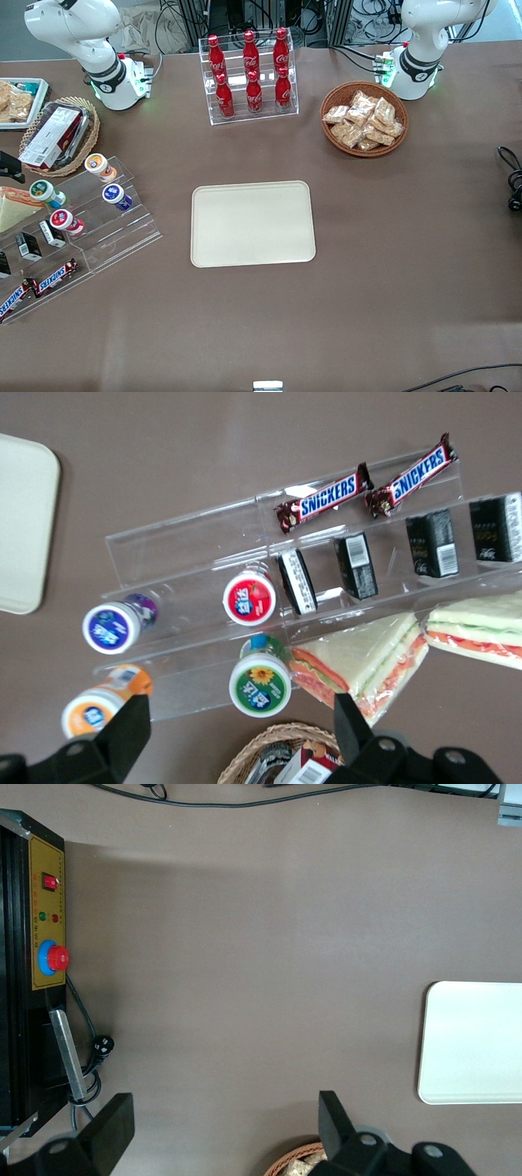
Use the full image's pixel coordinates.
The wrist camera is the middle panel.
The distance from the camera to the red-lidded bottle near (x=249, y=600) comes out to 0.327 metres.
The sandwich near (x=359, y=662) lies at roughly 0.272 metres from the camera.
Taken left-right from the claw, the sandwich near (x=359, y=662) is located 0.091 metres to the right.
